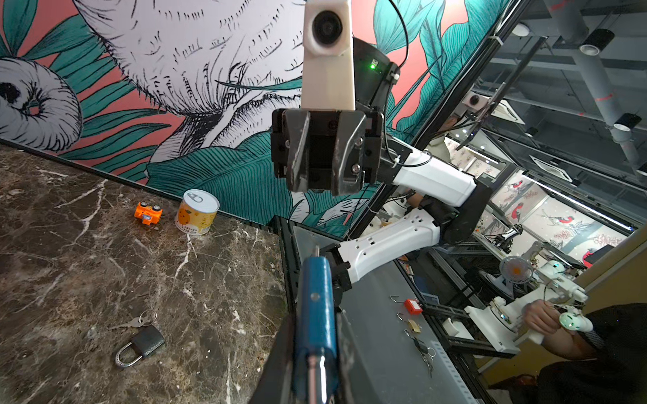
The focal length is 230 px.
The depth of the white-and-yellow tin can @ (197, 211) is 46.8 cm.
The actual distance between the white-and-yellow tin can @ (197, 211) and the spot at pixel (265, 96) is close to 29.6 cm.
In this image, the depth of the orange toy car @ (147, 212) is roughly 43.8 cm.
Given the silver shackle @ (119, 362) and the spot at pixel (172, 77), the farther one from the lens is the spot at pixel (172, 77).
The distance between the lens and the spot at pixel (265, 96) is 55.3 cm.
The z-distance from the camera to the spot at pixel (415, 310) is 73.7 cm.
